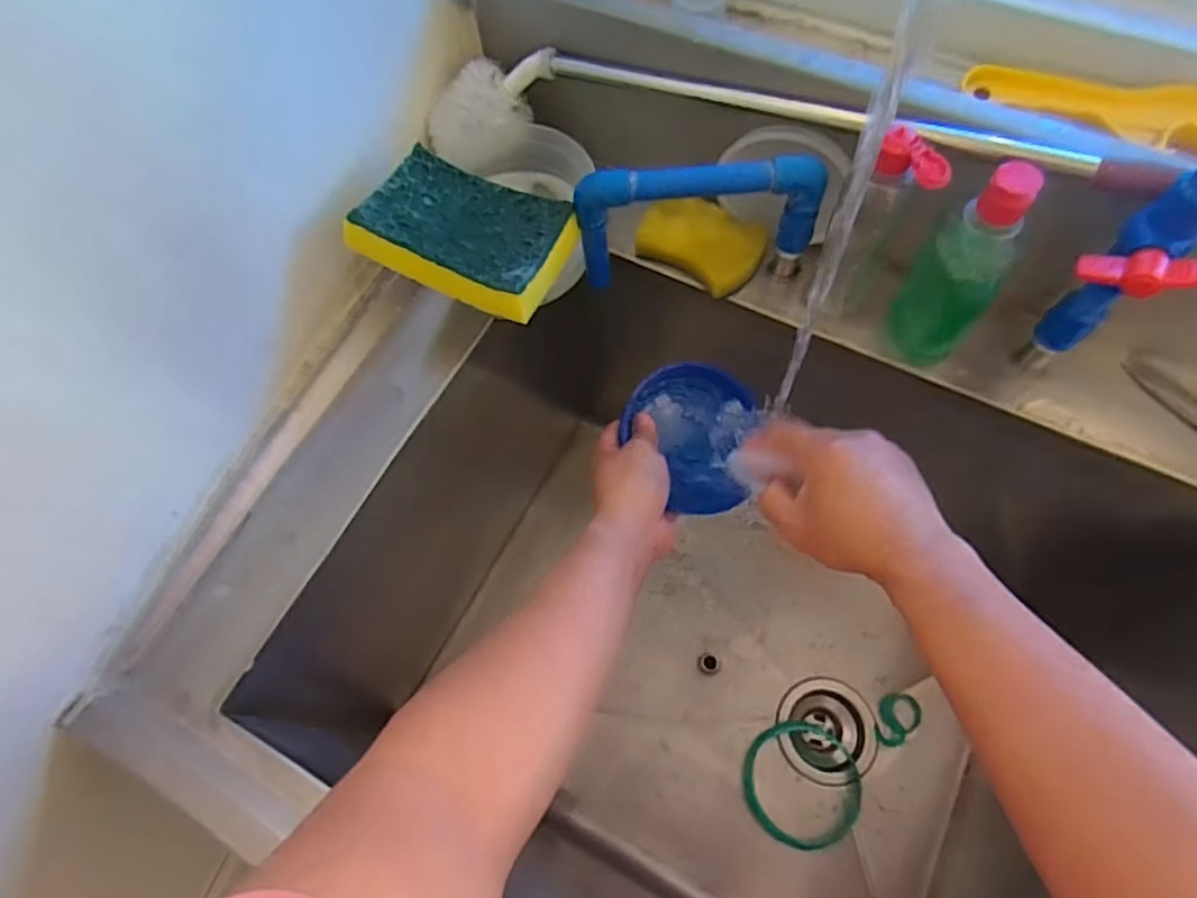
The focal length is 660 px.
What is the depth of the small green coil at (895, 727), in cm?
77.4
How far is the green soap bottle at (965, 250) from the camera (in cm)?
46.4
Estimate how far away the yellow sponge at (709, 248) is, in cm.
55.3
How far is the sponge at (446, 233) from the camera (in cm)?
48.2
